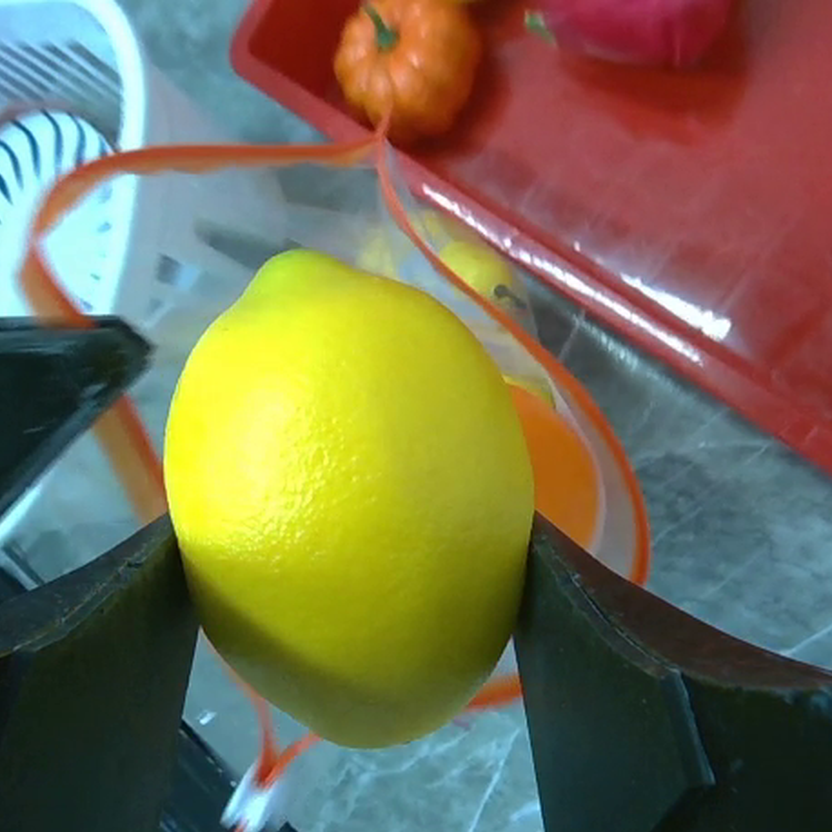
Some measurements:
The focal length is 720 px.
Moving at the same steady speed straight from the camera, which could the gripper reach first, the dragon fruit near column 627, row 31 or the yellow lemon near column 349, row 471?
the yellow lemon
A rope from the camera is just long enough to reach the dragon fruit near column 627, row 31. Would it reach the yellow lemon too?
yes
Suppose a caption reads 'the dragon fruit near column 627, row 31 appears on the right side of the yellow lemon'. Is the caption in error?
no
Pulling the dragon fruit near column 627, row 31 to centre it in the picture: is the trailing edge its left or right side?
right
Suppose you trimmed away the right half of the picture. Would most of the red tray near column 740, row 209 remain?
no
